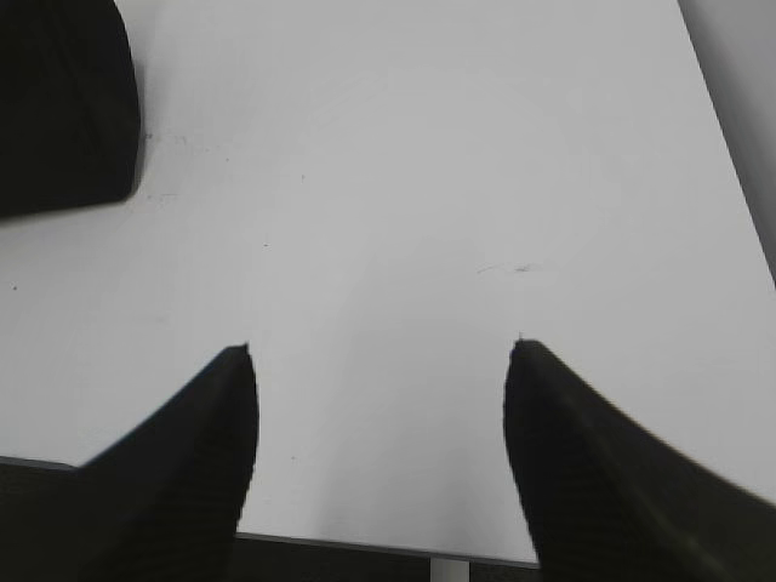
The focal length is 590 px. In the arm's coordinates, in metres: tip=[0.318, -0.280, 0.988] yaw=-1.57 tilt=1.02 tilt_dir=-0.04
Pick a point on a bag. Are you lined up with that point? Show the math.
Bag: pixel (61, 103)
Spot straight below the gripper: (351, 561)
Error right in the image ~ -0.170 m
Error up in the image ~ 0.223 m
Image right, in the arm's axes = (cos(yaw), sin(yaw)) = (cos(-1.57), sin(-1.57)) = (0.001, -1.000)
Image up, in the arm's axes = (-sin(yaw), cos(yaw)) = (1.000, 0.001)
Move = error right * image right + error up * image up = -0.170 * (0.001, -1.000) + 0.223 * (1.000, 0.001) = (0.223, 0.170) m
Target = tip + move = (0.318, -0.280) + (0.223, 0.170) = (0.541, -0.110) m
Distance to move = sqrt(0.223**2 + 0.170**2) = 0.280 m
Lined up (within 0.02 m)? 0.280 >= 0.02, so no
